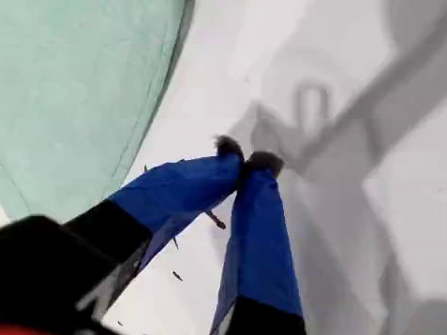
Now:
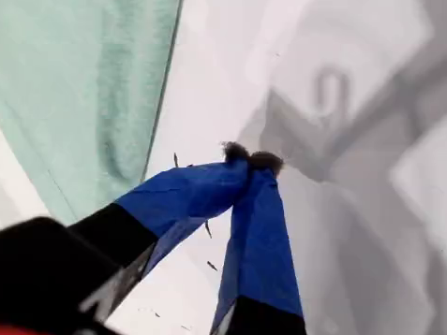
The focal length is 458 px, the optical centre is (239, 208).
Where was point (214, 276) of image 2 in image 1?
[180, 285]
